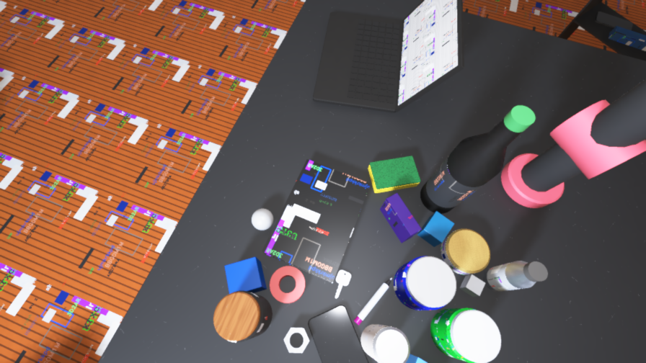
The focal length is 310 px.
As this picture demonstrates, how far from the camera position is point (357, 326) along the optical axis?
0.57 m

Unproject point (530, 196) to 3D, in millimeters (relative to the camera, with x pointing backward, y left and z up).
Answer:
(-642, -423, -32)

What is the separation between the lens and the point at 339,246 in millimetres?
605

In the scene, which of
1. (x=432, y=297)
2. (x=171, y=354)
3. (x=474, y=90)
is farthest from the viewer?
(x=474, y=90)

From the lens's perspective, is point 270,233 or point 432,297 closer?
point 432,297

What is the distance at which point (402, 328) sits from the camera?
0.57 meters

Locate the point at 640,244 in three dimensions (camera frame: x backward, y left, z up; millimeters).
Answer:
(-644, -651, -129)

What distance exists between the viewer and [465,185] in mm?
522

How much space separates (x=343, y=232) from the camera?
0.62m

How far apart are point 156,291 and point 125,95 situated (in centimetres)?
126.9

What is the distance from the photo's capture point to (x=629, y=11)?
1.81m

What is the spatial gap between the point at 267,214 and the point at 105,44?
162.7 centimetres

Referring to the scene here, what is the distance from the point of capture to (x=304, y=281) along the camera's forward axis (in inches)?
22.95

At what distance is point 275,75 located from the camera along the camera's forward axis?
2.602ft

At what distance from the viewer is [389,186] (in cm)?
65.2

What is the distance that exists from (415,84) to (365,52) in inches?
7.37

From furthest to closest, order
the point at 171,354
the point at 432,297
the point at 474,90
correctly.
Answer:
the point at 474,90 → the point at 171,354 → the point at 432,297

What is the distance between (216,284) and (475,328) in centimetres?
45.1

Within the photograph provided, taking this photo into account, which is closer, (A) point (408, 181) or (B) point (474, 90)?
(A) point (408, 181)

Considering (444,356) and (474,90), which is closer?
(444,356)

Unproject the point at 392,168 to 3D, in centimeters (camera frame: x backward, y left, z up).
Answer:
(-66.7, -14.8, 2.7)

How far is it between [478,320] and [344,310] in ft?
0.72

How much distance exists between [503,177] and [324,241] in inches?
16.37
